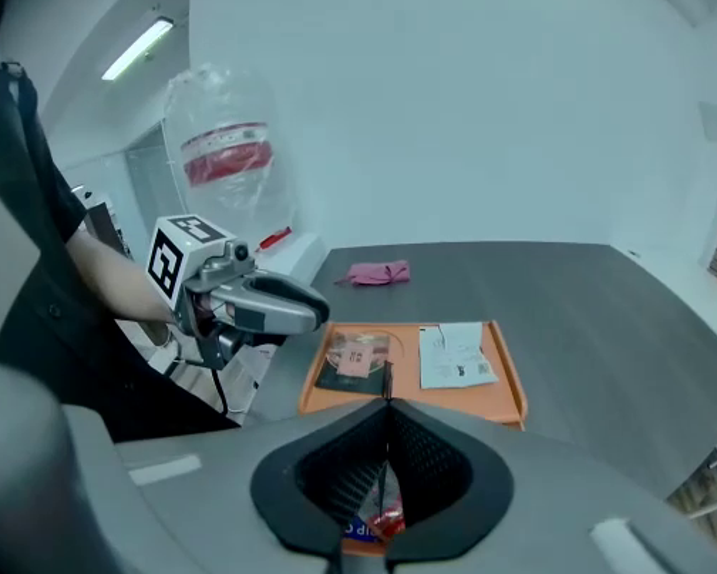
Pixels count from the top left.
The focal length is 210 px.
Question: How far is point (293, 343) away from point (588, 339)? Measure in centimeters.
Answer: 57.7 cm

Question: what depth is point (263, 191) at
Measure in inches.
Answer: 18.2 in

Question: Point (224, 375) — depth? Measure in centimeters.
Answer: 136.4 cm

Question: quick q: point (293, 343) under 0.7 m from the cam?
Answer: yep

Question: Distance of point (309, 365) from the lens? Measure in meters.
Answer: 0.361 m

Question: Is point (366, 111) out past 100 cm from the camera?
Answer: nope

